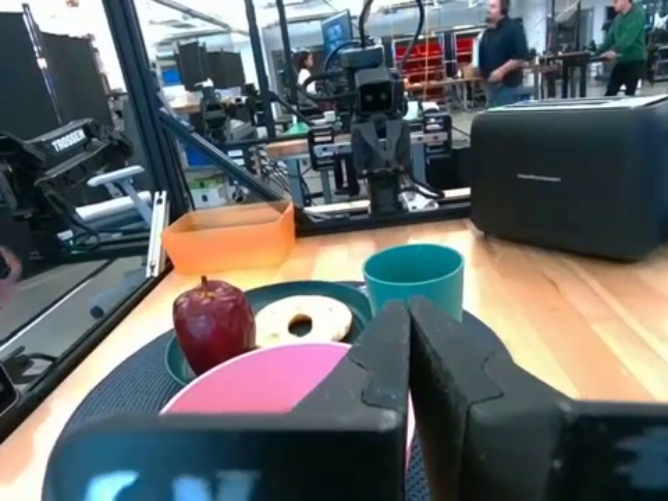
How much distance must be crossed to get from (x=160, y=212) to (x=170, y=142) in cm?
11.6

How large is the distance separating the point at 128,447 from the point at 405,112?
23.60 inches

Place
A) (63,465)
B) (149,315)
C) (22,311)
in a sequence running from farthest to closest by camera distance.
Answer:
(22,311) > (149,315) > (63,465)

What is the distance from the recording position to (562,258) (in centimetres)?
54.9

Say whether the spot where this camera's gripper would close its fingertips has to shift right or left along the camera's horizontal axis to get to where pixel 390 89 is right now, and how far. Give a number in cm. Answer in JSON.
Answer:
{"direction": "right", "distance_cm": 5.6}

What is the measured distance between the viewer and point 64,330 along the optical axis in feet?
1.862

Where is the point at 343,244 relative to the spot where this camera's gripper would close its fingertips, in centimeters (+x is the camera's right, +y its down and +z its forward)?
(0.0, -2.8, 60.6)

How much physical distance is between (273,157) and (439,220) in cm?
149.9

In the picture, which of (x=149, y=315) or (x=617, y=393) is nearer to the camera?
(x=617, y=393)

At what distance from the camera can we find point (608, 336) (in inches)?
15.25

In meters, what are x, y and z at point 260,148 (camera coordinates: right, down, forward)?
(-0.351, -0.496, 2.210)

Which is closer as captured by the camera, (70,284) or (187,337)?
(187,337)

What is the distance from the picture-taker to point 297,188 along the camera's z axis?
86.50 inches

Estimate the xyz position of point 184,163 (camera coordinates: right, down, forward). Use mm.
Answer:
(-250, -146, 771)

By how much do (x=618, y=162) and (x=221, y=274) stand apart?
1.738ft

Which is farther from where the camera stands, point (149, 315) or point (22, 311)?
point (22, 311)

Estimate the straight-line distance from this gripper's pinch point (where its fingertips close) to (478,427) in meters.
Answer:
0.050

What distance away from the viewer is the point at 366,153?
58.8 cm

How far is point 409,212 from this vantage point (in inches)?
29.86

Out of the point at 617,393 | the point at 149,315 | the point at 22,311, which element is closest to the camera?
the point at 617,393

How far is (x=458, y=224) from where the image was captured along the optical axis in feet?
2.365

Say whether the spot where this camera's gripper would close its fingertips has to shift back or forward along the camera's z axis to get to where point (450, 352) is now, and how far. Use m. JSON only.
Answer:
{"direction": "back", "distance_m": 0.033}

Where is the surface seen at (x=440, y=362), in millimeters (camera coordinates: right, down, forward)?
(18, 18, 74)

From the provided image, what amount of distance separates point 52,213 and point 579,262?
845 mm

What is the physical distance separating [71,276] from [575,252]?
80.4 cm

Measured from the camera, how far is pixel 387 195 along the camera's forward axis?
75.8 cm

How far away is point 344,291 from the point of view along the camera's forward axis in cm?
51.7
